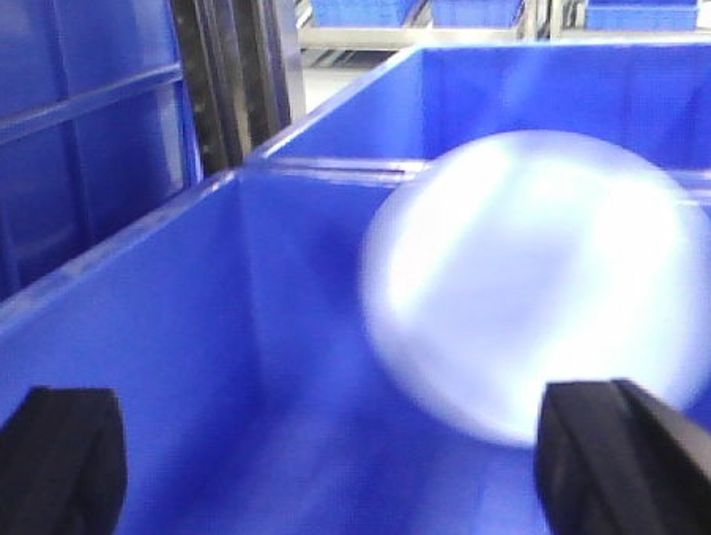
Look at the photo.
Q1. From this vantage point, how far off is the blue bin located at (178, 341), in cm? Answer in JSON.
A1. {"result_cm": 43.9}

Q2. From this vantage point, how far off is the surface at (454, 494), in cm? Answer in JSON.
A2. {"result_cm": 48.0}

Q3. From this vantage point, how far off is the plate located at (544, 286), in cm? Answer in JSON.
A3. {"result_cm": 45.7}

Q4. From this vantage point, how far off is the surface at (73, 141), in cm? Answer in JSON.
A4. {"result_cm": 68.2}

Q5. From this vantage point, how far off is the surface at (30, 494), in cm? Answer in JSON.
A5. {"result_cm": 9.1}

